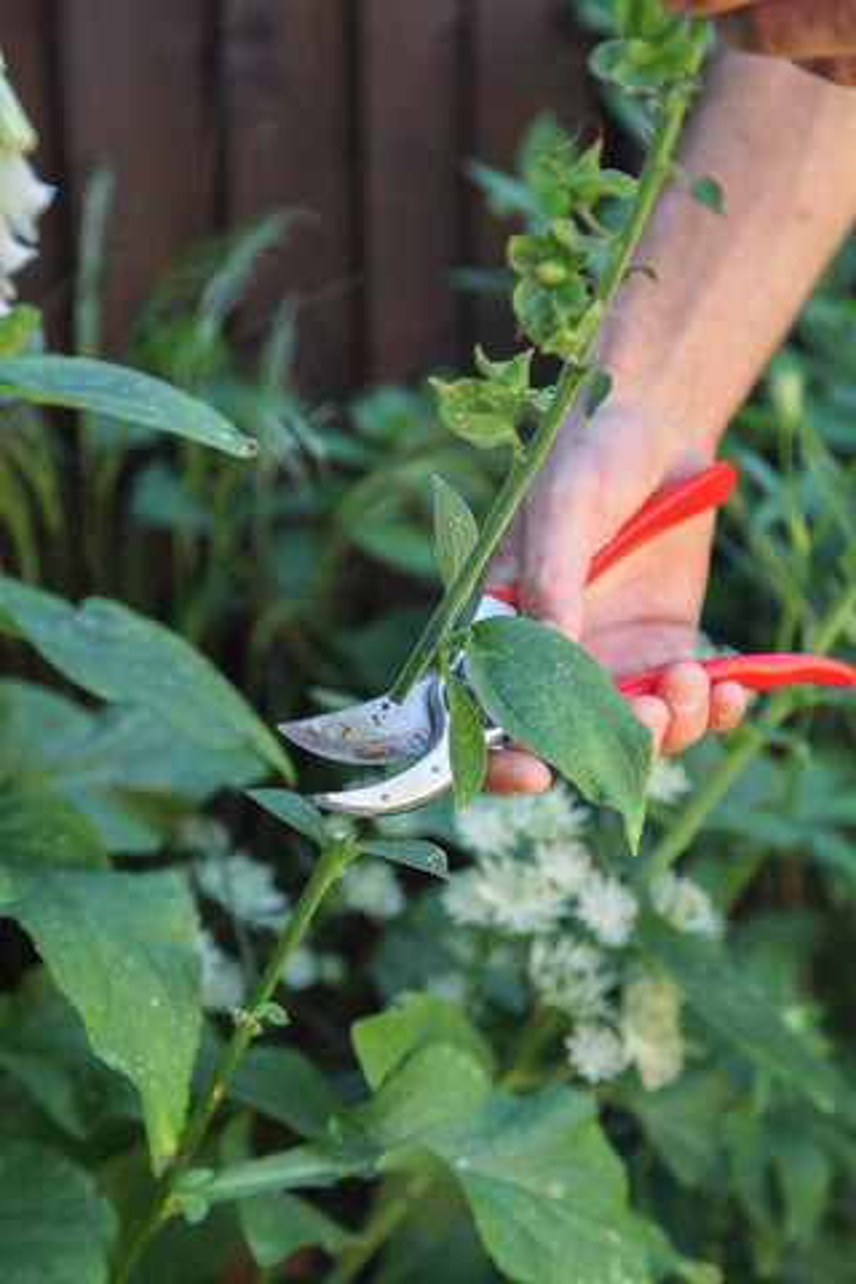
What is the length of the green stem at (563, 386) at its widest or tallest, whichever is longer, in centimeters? 19.5 centimeters
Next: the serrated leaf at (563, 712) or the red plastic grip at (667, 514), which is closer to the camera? the serrated leaf
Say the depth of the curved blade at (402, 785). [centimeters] 68.4 centimeters
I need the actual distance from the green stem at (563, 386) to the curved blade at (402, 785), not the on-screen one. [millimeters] 143 millimeters
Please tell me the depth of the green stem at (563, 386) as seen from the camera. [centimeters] 60.3 centimeters
